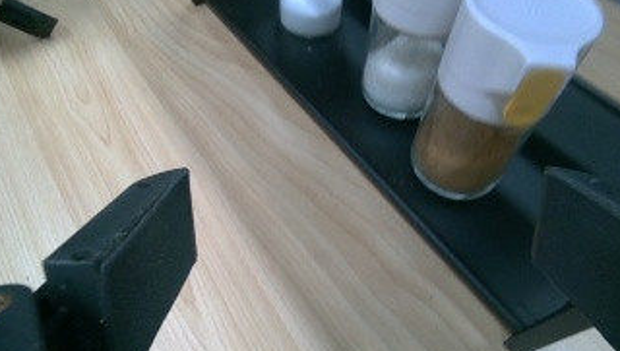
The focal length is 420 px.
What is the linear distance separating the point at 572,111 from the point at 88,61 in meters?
0.400

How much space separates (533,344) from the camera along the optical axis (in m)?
0.213

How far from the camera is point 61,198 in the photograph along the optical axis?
292 millimetres

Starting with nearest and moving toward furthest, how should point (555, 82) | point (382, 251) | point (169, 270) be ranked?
1. point (169, 270)
2. point (555, 82)
3. point (382, 251)

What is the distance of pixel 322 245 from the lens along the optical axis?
0.895ft

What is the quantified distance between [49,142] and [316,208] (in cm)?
20.7

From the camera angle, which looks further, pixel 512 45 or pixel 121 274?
pixel 512 45

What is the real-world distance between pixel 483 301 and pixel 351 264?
0.268 feet

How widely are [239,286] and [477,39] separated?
7.44 inches

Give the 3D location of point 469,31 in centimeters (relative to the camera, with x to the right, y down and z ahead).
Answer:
(7.0, -6.3, 18.0)

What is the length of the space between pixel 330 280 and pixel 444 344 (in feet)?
0.244

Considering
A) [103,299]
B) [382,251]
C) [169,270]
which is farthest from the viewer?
[382,251]

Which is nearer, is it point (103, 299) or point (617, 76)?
point (103, 299)

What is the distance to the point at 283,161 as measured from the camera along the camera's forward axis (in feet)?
1.007

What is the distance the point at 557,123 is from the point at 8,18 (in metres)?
0.447

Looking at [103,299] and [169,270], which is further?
[169,270]

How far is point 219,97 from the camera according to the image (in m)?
0.341

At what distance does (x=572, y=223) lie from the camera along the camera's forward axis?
0.083 metres

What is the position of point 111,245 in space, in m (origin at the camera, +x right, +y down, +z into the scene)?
(-0.030, 0.011, 0.065)

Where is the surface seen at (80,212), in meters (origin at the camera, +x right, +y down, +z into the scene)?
(-0.153, 0.024, 0.286)

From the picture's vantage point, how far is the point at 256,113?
331 mm

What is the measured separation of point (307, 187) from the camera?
29.6 centimetres

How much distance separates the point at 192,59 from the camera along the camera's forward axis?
364mm
